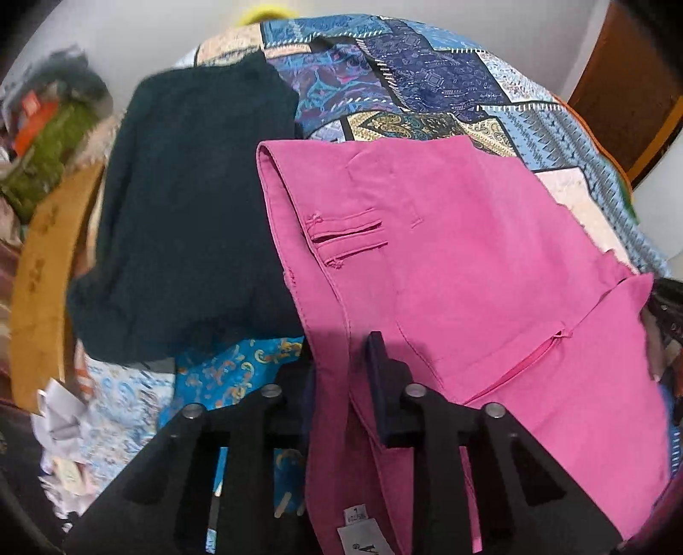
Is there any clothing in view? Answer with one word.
Yes
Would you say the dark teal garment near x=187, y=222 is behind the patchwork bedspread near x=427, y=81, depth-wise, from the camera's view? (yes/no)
no
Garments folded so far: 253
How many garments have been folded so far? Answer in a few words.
253 garments
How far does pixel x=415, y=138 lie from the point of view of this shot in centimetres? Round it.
20
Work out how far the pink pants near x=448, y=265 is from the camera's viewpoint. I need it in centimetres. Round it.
15
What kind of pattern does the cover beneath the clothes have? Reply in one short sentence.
It has a patchwork of differently patterned pieces, many of them blue.
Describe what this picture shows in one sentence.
A black two-fingered gripper is positioned over a pink garment, with a dark folded garment beside it on a patchwork cover.
